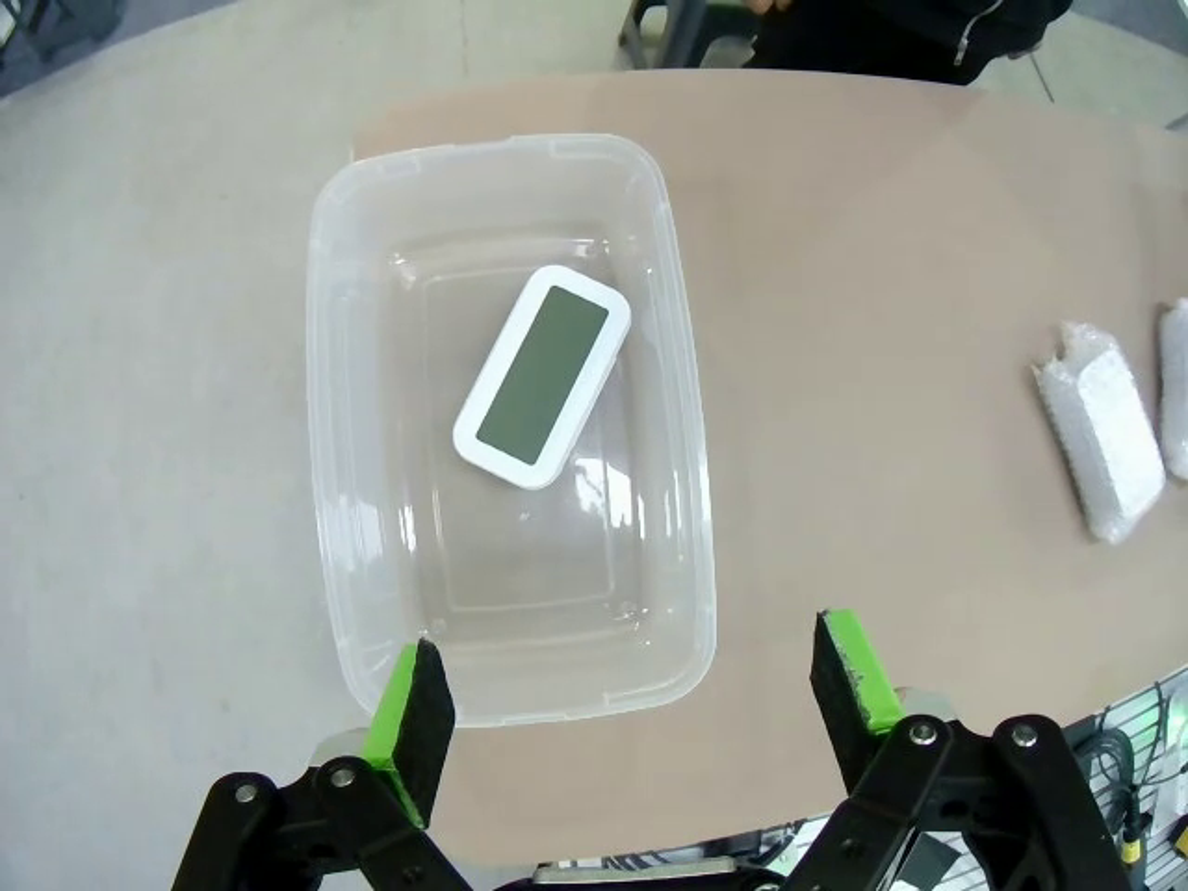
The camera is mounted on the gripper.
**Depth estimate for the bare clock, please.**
Roughly 415 mm.

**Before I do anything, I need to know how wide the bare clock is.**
Roughly 75 mm.

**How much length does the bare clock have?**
Roughly 138 mm.

